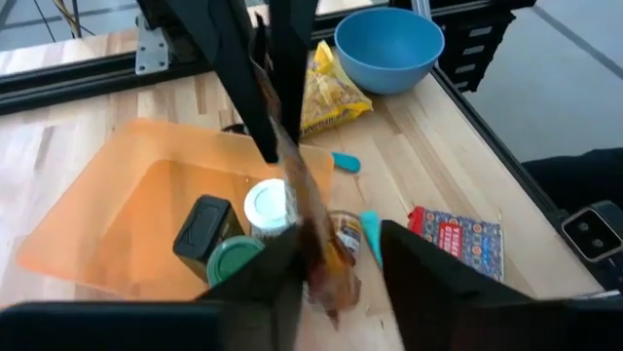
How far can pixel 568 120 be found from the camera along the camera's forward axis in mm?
1582

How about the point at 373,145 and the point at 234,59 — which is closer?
the point at 234,59

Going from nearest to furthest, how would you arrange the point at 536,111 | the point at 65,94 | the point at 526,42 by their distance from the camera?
the point at 65,94 → the point at 536,111 → the point at 526,42

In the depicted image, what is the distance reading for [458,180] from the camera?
0.38 m

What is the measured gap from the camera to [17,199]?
38.6cm

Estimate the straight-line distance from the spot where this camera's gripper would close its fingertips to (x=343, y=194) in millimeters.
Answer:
267

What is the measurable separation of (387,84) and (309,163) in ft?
0.56

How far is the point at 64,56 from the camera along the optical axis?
54.2cm

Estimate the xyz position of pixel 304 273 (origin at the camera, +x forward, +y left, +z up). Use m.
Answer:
(0.091, 0.003, -0.027)

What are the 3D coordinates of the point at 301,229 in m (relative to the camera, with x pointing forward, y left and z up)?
(0.092, 0.004, -0.015)

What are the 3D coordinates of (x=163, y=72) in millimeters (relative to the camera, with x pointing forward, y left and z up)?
(492, 237, 166)

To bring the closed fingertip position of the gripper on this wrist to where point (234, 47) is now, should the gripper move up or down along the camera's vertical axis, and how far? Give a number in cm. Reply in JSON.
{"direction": "up", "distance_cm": 5.7}

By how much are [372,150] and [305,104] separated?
0.10 m

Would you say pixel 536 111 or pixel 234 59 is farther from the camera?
pixel 536 111

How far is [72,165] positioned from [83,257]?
0.14m

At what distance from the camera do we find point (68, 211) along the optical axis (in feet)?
1.03

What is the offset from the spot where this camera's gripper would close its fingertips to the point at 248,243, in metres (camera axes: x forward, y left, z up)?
(0.119, 0.057, -0.028)

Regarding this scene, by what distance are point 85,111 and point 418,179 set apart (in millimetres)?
492

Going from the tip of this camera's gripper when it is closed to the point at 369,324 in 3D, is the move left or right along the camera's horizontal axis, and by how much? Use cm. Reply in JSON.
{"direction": "right", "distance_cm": 4.2}

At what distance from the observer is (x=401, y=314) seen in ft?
0.28

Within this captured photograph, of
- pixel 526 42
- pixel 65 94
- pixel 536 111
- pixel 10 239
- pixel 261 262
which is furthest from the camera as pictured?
pixel 526 42

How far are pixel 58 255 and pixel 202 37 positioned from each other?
1.083ft

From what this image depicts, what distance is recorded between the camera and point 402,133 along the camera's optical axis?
42.8cm

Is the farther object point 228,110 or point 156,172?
point 228,110

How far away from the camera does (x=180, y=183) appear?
1.286 ft

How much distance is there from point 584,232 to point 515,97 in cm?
167.2

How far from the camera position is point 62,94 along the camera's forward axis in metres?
0.48
